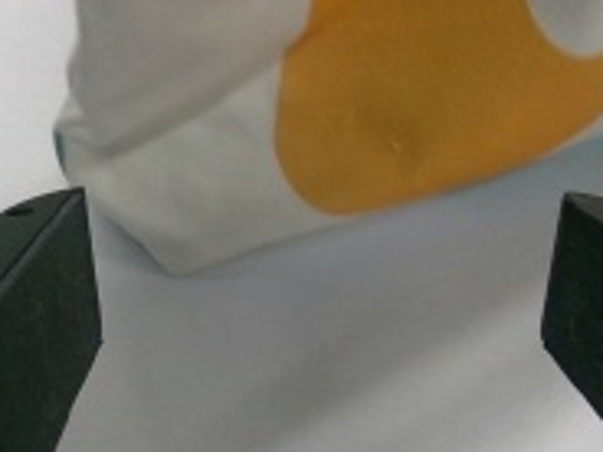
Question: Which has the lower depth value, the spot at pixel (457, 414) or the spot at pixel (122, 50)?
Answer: spot at pixel (122, 50)

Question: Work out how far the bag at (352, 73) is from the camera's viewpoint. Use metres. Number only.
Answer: 0.20

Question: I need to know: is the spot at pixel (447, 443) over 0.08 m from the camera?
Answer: yep

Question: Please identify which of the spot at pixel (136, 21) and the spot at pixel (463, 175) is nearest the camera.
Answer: spot at pixel (136, 21)

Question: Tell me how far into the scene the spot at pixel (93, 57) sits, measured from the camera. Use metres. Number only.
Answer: 0.18

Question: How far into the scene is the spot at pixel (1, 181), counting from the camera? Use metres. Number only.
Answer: 0.25

